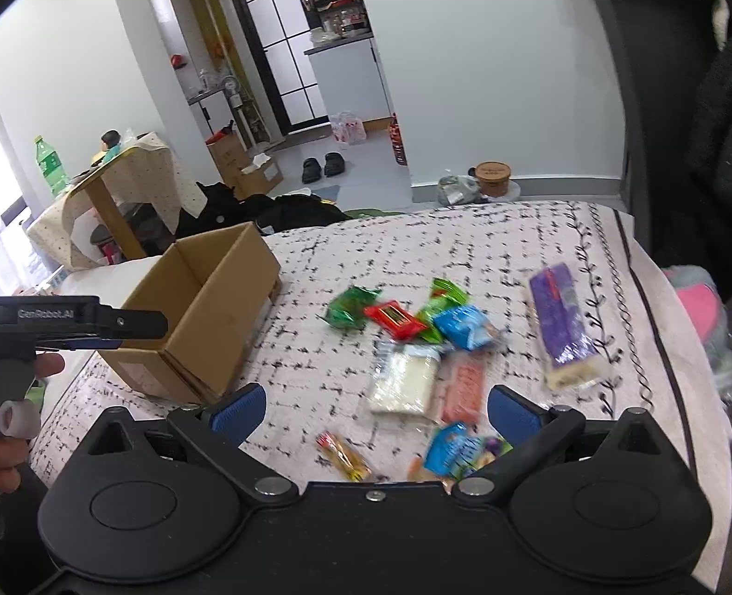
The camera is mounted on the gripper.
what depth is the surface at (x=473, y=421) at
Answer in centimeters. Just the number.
23.2
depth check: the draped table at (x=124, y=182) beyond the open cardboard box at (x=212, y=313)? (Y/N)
Y
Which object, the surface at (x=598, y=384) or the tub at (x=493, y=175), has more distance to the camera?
tub at (x=493, y=175)
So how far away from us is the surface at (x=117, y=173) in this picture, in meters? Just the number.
1.109
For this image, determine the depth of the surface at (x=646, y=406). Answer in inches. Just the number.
7.0
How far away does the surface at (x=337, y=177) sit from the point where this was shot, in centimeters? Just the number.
187.0
